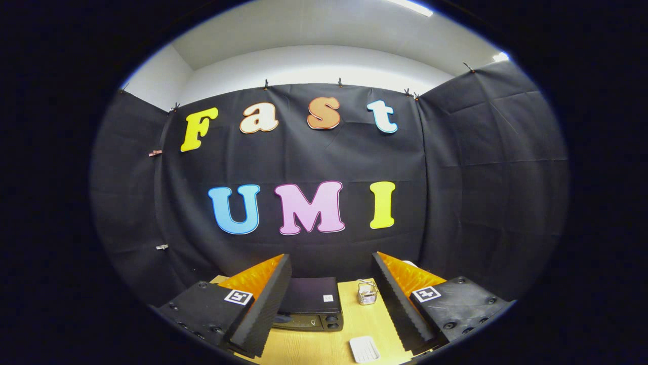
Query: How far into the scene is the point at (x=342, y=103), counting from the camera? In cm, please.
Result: 93.8 centimeters
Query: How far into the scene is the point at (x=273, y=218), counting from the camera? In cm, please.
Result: 83.5 centimeters
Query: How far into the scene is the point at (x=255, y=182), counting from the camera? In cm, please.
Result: 83.4 centimeters
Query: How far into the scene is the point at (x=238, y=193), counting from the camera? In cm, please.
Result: 82.0 centimeters
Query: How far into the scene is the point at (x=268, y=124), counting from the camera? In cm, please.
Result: 85.3 centimeters
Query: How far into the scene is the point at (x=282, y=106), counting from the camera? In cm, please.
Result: 86.6 centimeters
